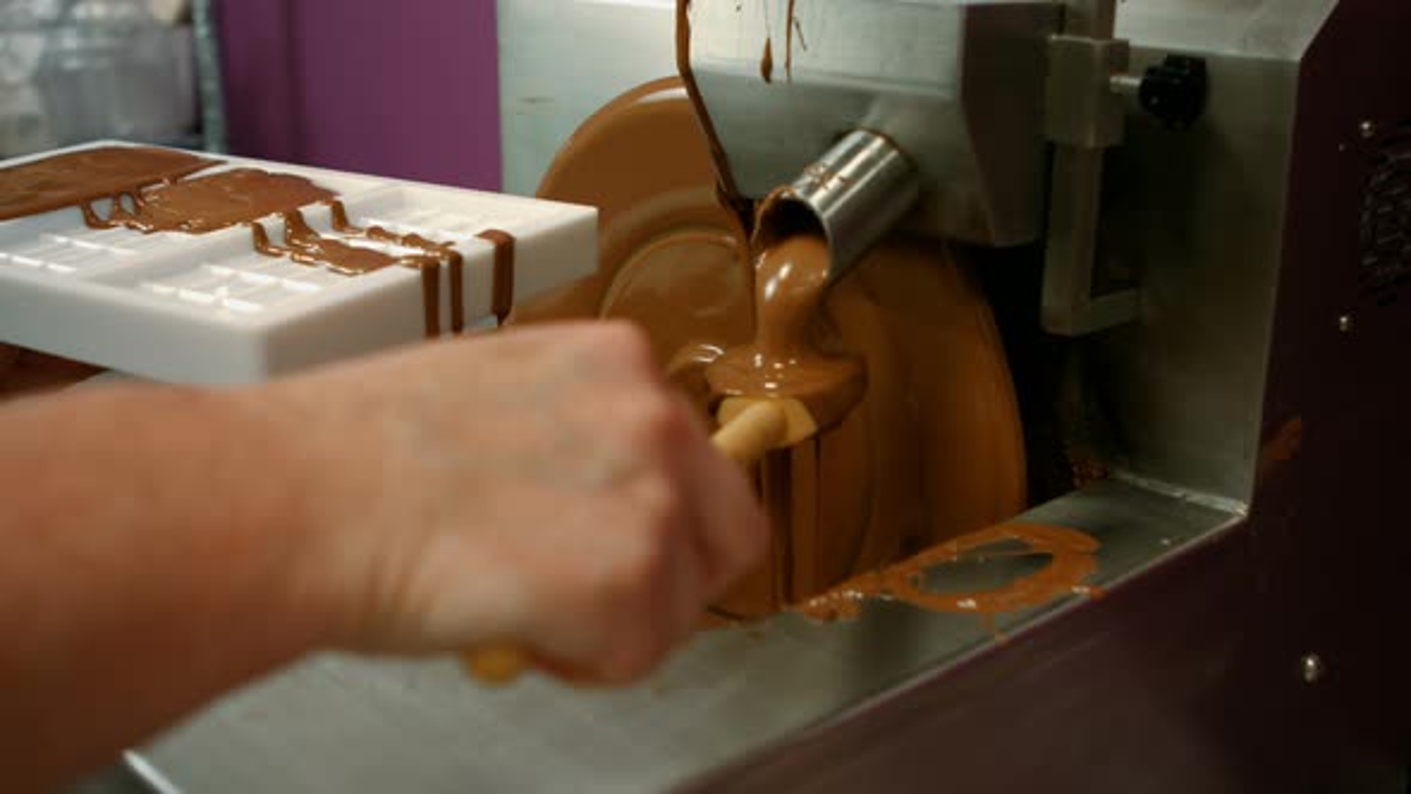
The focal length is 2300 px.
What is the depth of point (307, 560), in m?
0.94
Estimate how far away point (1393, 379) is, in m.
1.50
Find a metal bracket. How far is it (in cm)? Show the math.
Location: (1082, 175)
Edges: (1077, 336), (1086, 15)
Apparent size = sqrt((1086 - 1077)^2 + (336 - 15)^2) = 321 px
Physical size: about 19.0 cm
Distance = focal length * physical size / apparent size = 2300 * 19.0 / 321 = 136.1 cm
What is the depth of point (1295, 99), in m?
1.34
